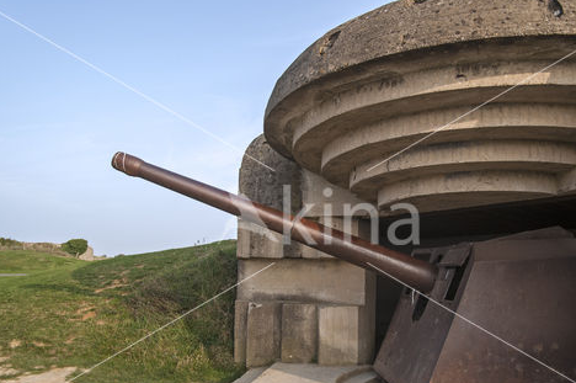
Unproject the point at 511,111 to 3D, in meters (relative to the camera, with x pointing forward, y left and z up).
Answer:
(2.95, -1.37, 0.49)

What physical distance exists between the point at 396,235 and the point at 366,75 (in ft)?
10.6

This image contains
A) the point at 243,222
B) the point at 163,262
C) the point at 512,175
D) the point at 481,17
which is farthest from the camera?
the point at 163,262

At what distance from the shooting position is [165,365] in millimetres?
5084

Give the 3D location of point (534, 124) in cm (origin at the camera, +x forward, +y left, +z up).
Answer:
(291, -150, 40)

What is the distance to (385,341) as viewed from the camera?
4.11m

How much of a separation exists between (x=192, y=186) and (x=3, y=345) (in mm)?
3336

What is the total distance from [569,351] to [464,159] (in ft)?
4.40

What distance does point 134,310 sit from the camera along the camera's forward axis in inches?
243

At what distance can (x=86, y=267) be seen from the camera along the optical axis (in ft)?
28.7

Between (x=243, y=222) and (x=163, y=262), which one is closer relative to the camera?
(x=243, y=222)

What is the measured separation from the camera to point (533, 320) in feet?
9.39

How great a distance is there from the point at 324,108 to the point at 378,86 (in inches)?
19.7

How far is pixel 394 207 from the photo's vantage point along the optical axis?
13.2 ft

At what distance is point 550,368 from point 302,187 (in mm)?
3006

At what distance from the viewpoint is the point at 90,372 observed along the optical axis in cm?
485

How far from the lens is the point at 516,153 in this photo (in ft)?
10.3

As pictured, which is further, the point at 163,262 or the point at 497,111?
the point at 163,262

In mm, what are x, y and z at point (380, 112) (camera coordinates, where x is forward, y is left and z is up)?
(3240, -618, 520)

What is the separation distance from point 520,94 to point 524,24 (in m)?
0.43

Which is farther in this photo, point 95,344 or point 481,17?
point 95,344

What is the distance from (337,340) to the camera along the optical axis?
4638 millimetres

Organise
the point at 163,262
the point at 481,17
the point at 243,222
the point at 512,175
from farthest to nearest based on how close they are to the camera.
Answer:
the point at 163,262 → the point at 243,222 → the point at 512,175 → the point at 481,17
